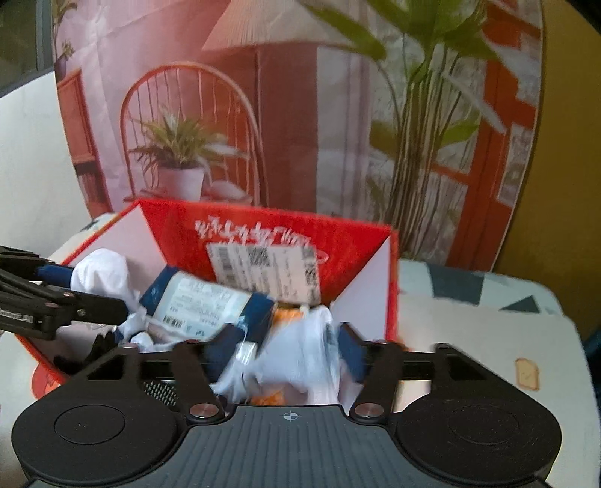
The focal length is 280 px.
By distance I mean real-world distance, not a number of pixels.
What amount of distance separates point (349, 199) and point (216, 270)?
12.19 inches

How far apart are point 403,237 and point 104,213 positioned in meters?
0.931

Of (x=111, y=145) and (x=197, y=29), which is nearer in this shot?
(x=197, y=29)

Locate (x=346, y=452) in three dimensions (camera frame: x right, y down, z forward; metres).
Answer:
(0.011, 0.037, 0.044)

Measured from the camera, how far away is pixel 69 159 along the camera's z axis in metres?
0.803

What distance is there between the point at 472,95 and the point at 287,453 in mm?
515

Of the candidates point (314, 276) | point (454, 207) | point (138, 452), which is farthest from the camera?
point (454, 207)

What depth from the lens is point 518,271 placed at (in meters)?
0.455

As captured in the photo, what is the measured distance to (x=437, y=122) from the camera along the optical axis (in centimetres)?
38.0

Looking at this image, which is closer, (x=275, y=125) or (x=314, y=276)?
(x=314, y=276)

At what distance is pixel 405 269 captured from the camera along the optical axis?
41.7 centimetres

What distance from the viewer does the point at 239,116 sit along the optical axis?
496 millimetres

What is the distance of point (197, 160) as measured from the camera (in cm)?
58.8

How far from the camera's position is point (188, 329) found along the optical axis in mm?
257

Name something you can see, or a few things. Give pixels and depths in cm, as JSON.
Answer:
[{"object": "box", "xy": [391, 285], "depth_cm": 19.3}]

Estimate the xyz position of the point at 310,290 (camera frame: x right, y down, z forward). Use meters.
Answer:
(0.023, 0.032, 0.317)

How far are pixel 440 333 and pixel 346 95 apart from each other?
1.307 ft

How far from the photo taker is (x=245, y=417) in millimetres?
56
